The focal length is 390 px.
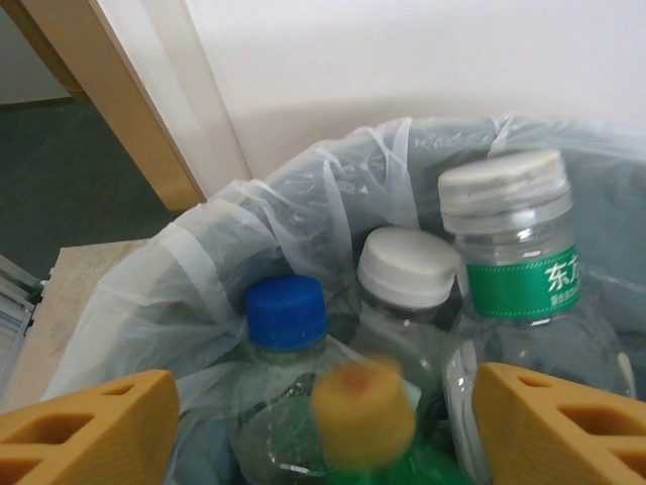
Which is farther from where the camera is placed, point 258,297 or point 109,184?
point 109,184

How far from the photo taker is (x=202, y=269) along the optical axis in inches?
5.09

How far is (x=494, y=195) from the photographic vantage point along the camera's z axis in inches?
4.86

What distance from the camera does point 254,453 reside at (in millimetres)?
153

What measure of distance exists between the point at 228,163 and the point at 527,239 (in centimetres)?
35.1

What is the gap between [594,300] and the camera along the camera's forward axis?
16.5 cm

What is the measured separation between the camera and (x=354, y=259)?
0.18 meters

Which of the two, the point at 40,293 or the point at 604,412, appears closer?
the point at 604,412

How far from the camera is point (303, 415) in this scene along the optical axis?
0.485 feet

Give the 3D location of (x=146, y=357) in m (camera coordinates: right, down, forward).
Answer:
(-0.051, 0.035, 0.115)

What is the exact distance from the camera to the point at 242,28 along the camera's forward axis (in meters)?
0.30

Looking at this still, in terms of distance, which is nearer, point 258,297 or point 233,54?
point 258,297

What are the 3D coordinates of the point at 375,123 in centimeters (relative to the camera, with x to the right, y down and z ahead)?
(5.5, -11.3, 38.2)

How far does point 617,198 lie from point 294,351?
4.92 inches

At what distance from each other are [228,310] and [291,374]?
0.04m

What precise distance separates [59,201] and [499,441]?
1.90 meters

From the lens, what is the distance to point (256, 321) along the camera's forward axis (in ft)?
0.48
